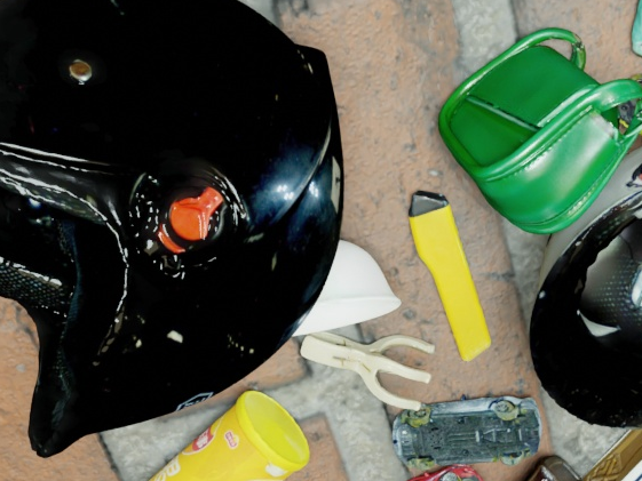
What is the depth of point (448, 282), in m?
0.780
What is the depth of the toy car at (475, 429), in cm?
84.4
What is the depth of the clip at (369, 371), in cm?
78.3
